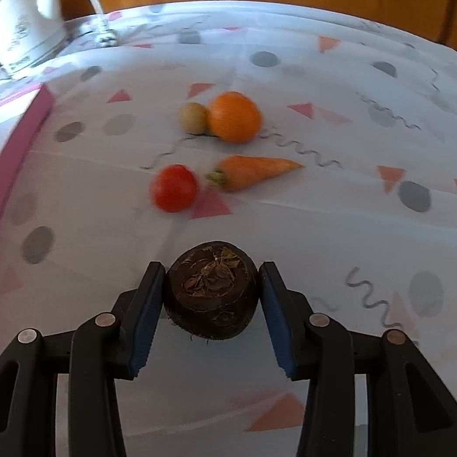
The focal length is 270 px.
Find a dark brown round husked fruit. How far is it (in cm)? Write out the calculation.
Position in the image: (211, 287)
Edge pixels: (167, 273), (257, 305)
Size in pixels = √((257 - 167)² + (305 - 273)²) = 96 px
Physical size ≈ 4.1 cm
Depth = focal length · physical size / size in pixels = 270 · 4.1 / 96 = 11.5 cm
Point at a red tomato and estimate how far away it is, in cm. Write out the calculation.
Position in the image: (174, 186)
Edge pixels: (159, 208), (190, 171)
Size in pixels = √((190 - 159)² + (208 - 171)²) = 48 px
Physical size ≈ 2.9 cm
Depth = focal length · physical size / size in pixels = 270 · 2.9 / 48 = 16.3 cm
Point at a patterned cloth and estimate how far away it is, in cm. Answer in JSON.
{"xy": [422, 218], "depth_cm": 14.3}
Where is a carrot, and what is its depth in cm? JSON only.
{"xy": [237, 172], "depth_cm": 16.6}
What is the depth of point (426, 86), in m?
0.204
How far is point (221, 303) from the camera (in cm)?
10.1
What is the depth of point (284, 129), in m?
0.204
